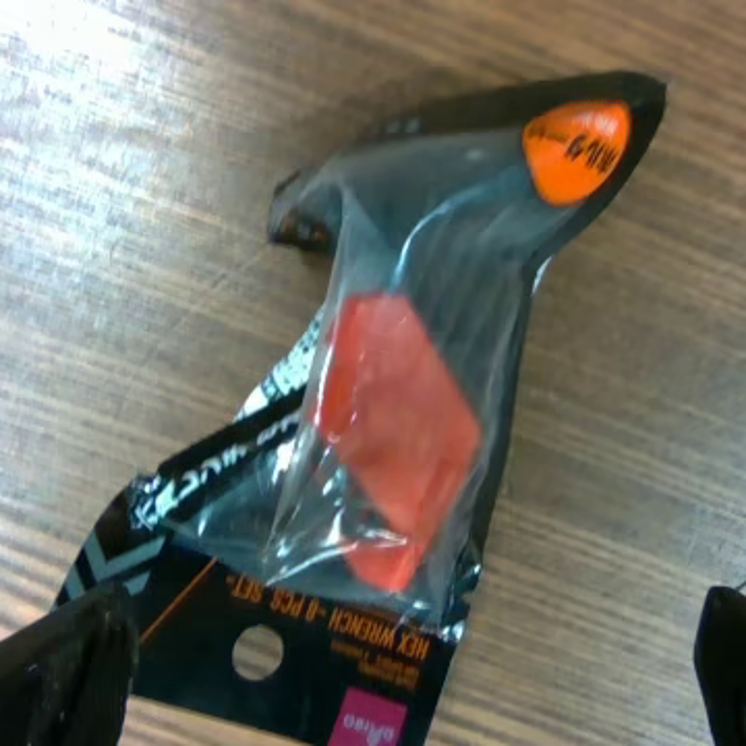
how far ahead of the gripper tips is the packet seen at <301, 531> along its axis Approx. 1.0 inches
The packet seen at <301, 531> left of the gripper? Yes
